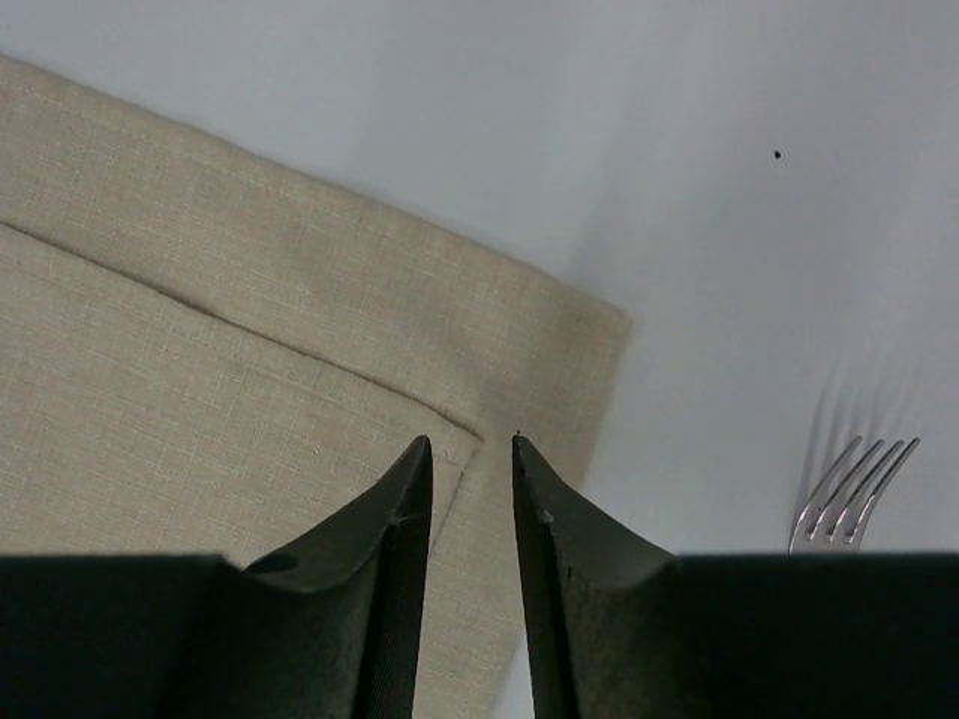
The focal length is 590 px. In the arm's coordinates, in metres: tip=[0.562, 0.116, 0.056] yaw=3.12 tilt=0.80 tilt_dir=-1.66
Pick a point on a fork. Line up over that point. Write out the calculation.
Fork: pixel (824, 528)
Spot straight below the gripper: (461, 415)
Error right in the image ≈ 0.126 m
Error up in the image ≈ -0.041 m
Image right, in the arm's axes = (cos(yaw), sin(yaw)) = (cos(3.12), sin(3.12)) = (-1.000, 0.022)
Image up, in the arm's axes = (-sin(yaw), cos(yaw)) = (-0.022, -1.000)
Move = error right × image right + error up × image up = 0.126 × (-1.000, 0.022) + (-0.041) × (-0.022, -1.000) = (-0.125, 0.044) m
Goal = tip + move = (0.562, 0.116) + (-0.125, 0.044) = (0.437, 0.160) m
Length of the move = √((-0.125)² + 0.044²) = 0.133 m
Lined up already (within 0.02 m)? 0.133 ≥ 0.02, so no
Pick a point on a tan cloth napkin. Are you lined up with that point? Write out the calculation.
Tan cloth napkin: pixel (315, 268)
Spot straight below the gripper: (461, 415)
Error right in the image ≈ -0.046 m
Error up in the image ≈ 0.048 m
Image right, in the arm's axes = (cos(yaw), sin(yaw)) = (cos(3.12), sin(3.12)) = (-1.000, 0.022)
Image up, in the arm's axes = (-sin(yaw), cos(yaw)) = (-0.022, -1.000)
Move = error right × image right + error up × image up = -0.046 × (-1.000, 0.022) + 0.048 × (-0.022, -1.000) = (0.045, -0.049) m
Goal = tip + move = (0.562, 0.116) + (0.045, -0.049) = (0.607, 0.067) m
Length of the move = √(0.045² + (-0.049)²) = 0.067 m
Lined up (within 0.02 m)? 0.067 ≥ 0.02, so no
